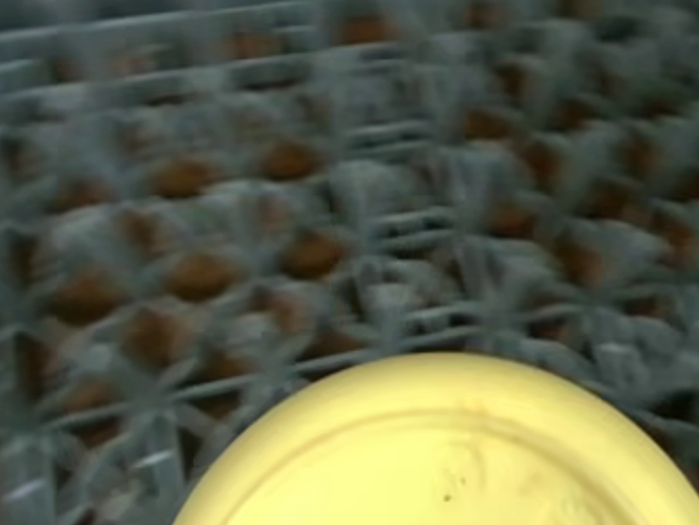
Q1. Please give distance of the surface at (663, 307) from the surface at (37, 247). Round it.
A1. ~31 cm

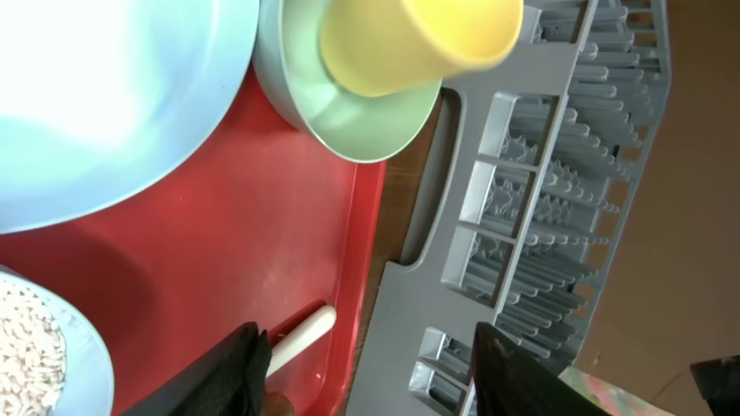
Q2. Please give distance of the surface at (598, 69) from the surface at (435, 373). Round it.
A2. ~30 cm

